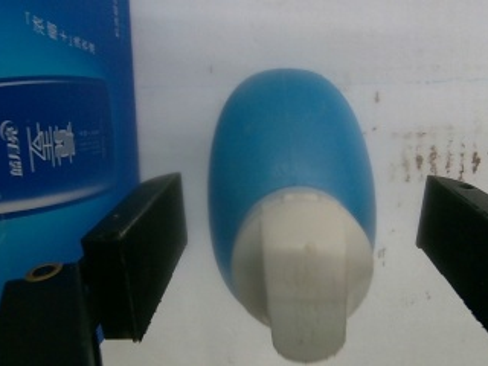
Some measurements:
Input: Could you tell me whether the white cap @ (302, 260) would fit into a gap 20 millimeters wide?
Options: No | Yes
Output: No
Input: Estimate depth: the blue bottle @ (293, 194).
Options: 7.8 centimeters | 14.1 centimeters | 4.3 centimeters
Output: 7.8 centimeters
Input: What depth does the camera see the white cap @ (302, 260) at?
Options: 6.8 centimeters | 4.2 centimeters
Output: 6.8 centimeters
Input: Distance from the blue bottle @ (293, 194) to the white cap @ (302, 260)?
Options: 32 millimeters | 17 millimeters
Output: 17 millimeters
